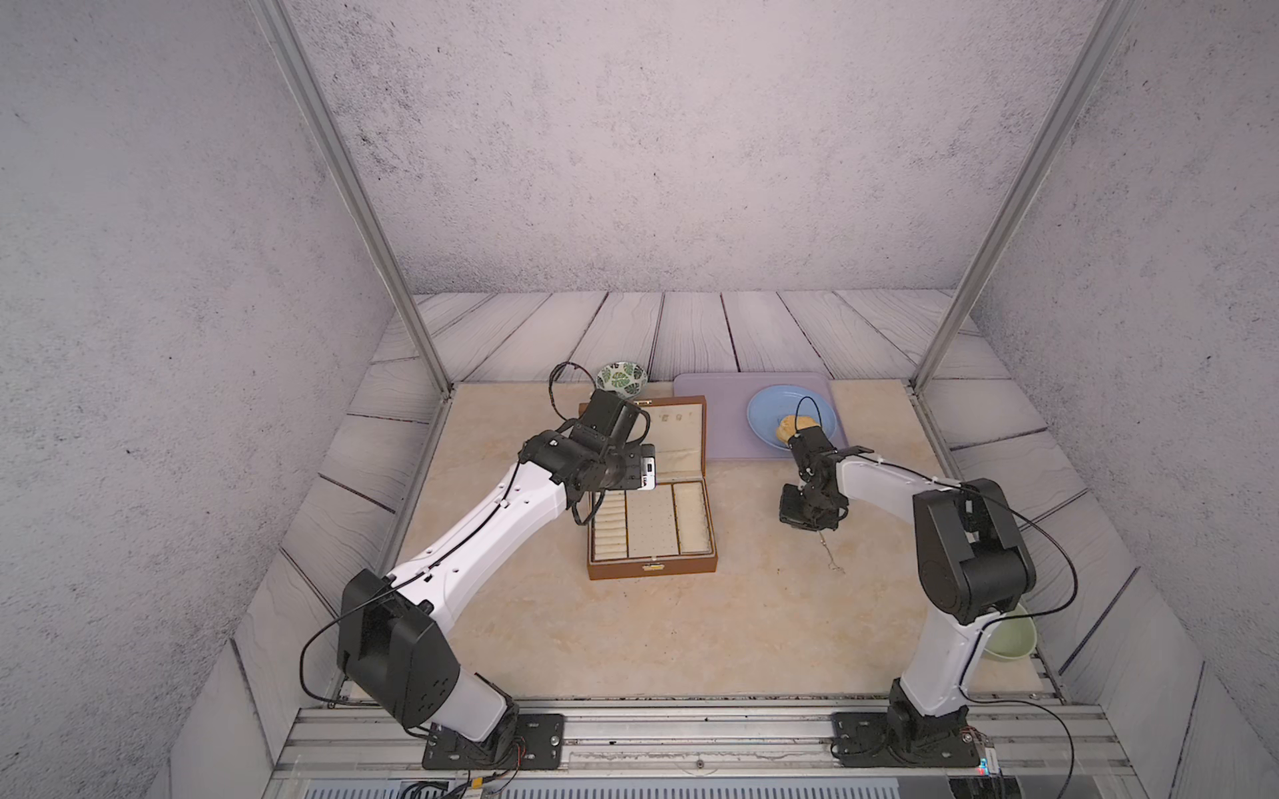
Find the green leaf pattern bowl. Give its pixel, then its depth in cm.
(626, 378), 121.7 cm
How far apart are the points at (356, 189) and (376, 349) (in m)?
0.287
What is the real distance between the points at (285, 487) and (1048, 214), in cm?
130.7
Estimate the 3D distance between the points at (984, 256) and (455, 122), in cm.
100.7
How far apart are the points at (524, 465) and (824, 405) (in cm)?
81.2
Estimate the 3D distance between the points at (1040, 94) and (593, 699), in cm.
120.5
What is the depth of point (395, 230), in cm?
96.7
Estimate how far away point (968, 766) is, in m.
0.721
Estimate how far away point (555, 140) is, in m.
0.854
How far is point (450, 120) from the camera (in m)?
0.829
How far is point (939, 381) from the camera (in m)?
1.211
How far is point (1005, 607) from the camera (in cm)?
52.9
